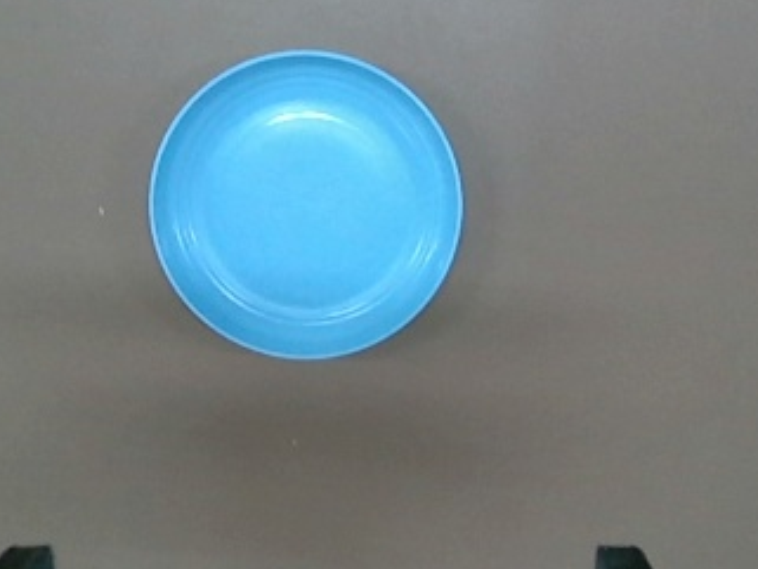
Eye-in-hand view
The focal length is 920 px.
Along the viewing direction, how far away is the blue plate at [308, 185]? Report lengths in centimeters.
59.6 cm.
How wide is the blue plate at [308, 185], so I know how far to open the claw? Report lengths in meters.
0.197 m.
